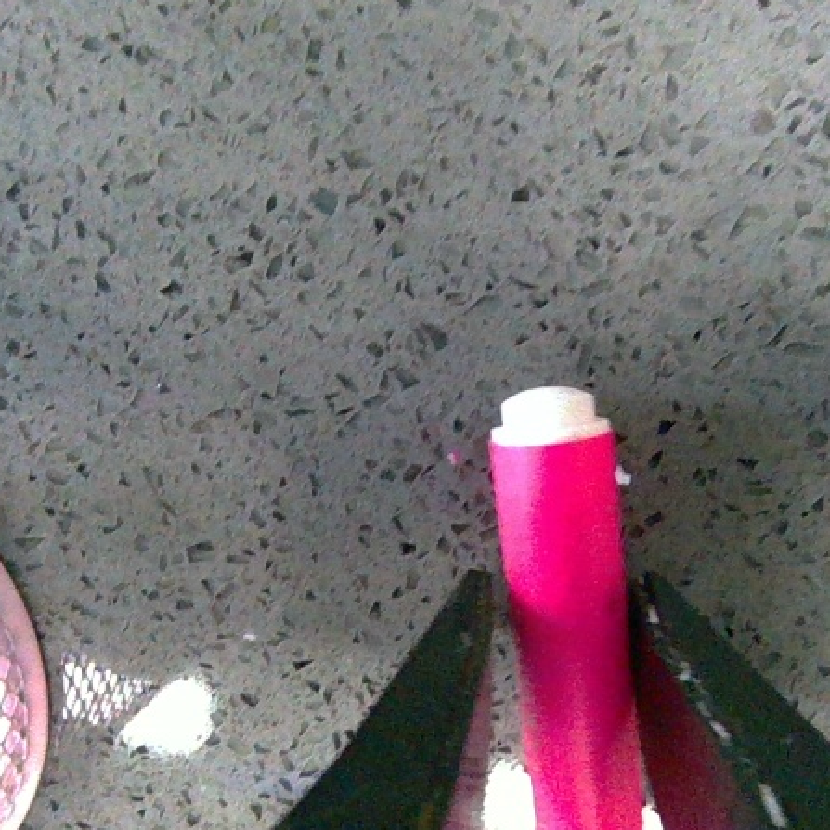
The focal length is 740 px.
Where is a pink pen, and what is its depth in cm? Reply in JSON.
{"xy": [550, 446], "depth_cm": 8.7}
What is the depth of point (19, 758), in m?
0.11
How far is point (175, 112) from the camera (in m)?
0.10
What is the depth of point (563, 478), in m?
0.09
